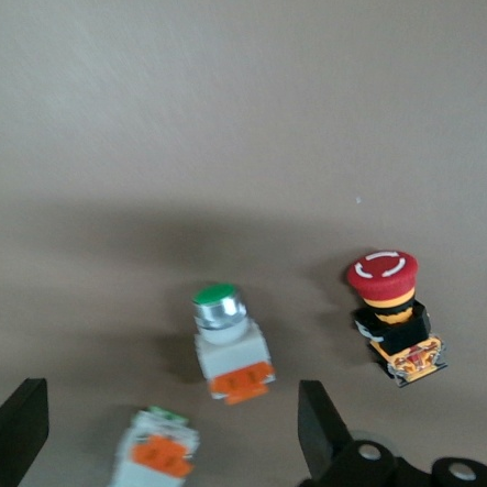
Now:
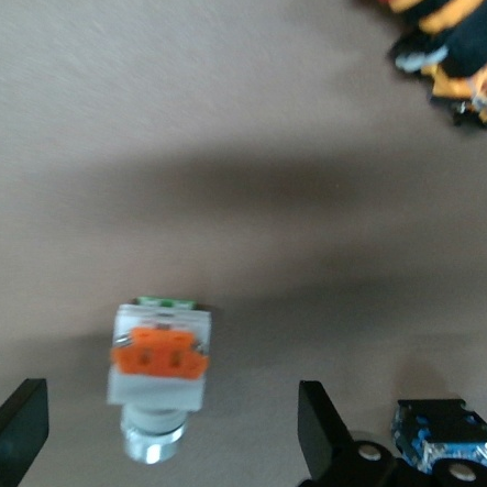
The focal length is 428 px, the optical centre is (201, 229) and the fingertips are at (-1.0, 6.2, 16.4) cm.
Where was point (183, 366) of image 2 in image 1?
[174, 467]
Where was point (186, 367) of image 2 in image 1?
[176, 468]
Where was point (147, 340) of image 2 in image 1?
[153, 443]
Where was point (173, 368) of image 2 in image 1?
[167, 466]
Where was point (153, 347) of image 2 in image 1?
[156, 449]
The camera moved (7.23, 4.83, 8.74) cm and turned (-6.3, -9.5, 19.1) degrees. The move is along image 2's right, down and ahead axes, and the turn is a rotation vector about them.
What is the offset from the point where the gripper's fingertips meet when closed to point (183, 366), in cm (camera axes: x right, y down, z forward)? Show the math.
Match in image 1: (174, 467)
Lens distortion: small
Corrected for the turn = (174, 467) rotated by (6.3, 9.5, -19.1) degrees = (313, 397)
Parallax in x = 313 - 183 = 130 px
Pixels from centre = 313 - 201 = 112 px
Depth = (focal length * move right - pixels from centre * move ahead) / parallax = (428 * 7.23 - 112 * 8.74) / 130 = (3094.44 - 978.88) / 130 = 2115.56 / 130 = 16.3 cm
Right of the camera = (x - centre x) * depth / focal length = (183 - 201) * 16.3 / 428 = -0.7 cm
Down from the camera = (y - centre y) * depth / focal length = (366 - 229) * 16.3 / 428 = 5.2 cm
From the fingertips = (right, down, depth) - fingertips = (-0.7, 5.2, 16.3) - (-1.0, 6.2, 16.4) = (0.3, -1.0, -0.1) cm
If I closed now, would that point be between the fingertips? yes
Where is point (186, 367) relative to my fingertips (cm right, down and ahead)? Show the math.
Match in image 1: (176, 468)
Lens distortion: small
Corrected for the turn = (176, 468) rotated by (6.3, 9.5, -19.1) degrees = (315, 398)
Parallax in x = 315 - 186 = 129 px
Pixels from centre = 315 - 201 = 114 px
Depth = (focal length * move right - pixels from centre * move ahead) / parallax = (428 * 7.23 - 114 * 8.74) / 129 = (3094.44 - 996.36) / 129 = 2098.08 / 129 = 16.3 cm
Right of the camera = (x - centre x) * depth / focal length = (186 - 201) * 16.3 / 428 = -0.6 cm
Down from the camera = (y - centre y) * depth / focal length = (367 - 229) * 16.3 / 428 = 5.3 cm
From the fingertips = (right, down, depth) - fingertips = (-0.6, 5.3, 16.3) - (-1.0, 6.2, 16.4) = (0.4, -0.9, -0.1) cm
If I closed now, would that point be between the fingertips? yes
